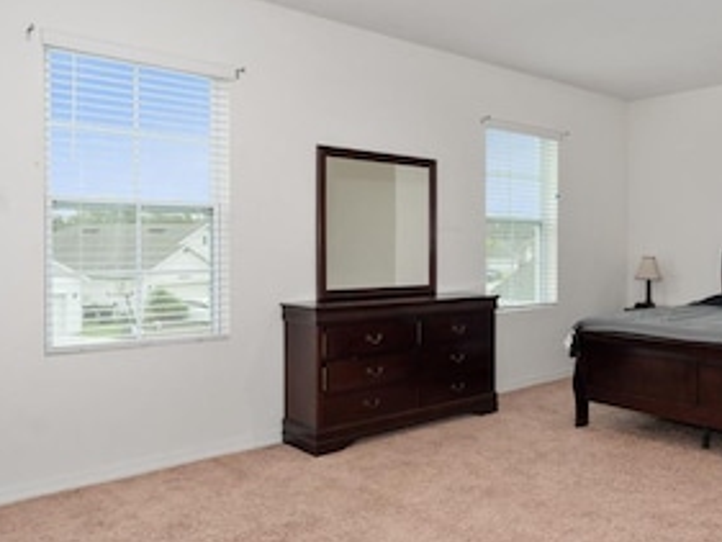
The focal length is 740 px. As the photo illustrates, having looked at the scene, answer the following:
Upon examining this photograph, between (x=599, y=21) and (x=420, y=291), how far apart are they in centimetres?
216

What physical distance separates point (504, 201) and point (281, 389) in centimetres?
245

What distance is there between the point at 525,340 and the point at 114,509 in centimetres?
353

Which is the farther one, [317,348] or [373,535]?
[317,348]

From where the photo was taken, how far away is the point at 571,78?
602cm

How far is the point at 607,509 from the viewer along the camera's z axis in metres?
3.22

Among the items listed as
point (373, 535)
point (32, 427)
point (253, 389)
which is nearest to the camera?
point (373, 535)

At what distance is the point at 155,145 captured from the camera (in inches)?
164

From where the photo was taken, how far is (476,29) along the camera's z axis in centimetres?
481

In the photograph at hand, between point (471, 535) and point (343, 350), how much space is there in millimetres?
1608

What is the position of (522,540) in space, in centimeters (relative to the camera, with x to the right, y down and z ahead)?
(67, 109, 295)

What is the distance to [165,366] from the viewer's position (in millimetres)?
4202

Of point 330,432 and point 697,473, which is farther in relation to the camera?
point 330,432

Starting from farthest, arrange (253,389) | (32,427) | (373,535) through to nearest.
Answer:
(253,389), (32,427), (373,535)

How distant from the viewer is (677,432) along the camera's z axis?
4423 millimetres

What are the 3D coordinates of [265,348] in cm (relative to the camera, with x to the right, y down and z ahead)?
(-53, 46, 456)

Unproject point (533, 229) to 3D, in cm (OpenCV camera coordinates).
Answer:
(148, -35, 614)

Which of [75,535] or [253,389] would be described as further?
[253,389]

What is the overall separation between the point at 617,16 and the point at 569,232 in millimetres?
2331

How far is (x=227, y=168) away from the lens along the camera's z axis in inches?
172

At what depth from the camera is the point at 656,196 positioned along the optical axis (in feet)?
21.6

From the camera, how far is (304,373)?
4.44 metres

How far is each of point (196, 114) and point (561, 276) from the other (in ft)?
11.2
